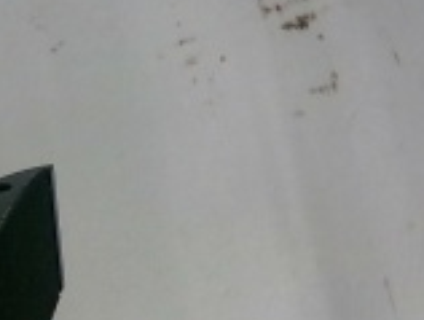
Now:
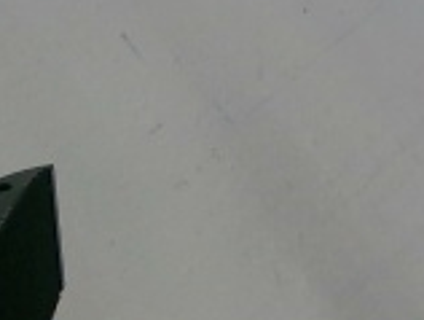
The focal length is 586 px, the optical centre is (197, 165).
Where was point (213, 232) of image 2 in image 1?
out of view
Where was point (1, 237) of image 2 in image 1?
on the gripper
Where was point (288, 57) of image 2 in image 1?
out of view
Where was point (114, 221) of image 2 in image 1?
out of view
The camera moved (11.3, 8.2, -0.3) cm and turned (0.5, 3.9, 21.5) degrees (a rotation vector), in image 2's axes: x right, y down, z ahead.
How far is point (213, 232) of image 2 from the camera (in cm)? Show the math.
In image 1: out of view, so can't triangulate
Depth by eye ≈ 25.6 cm
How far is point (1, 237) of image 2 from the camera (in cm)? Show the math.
In image 1: it moves with the camera, so can't triangulate
Depth by eye ≈ 7.8 cm
